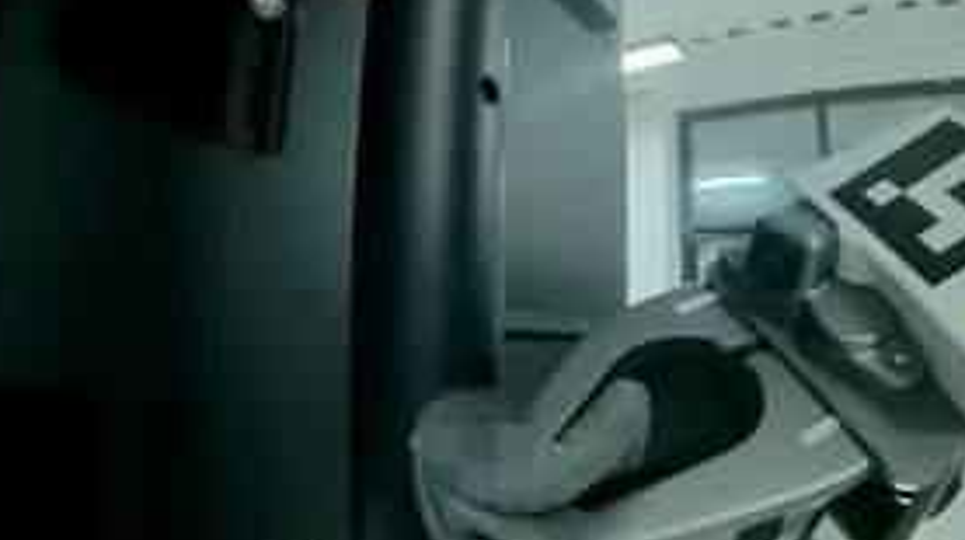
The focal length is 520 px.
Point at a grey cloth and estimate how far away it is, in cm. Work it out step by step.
Pixel: (492, 486)
Edge pixels: (417, 485), (619, 471)
Span in pixels = sqrt((619 - 417)^2 + (485 - 471)^2) = 202 px
Real span: about 5.1 cm
Distance = focal length * real span / span in pixels = 520 * 5.1 / 202 = 13.1 cm
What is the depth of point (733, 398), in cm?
16.2
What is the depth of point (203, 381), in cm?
18.9
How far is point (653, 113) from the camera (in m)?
3.526
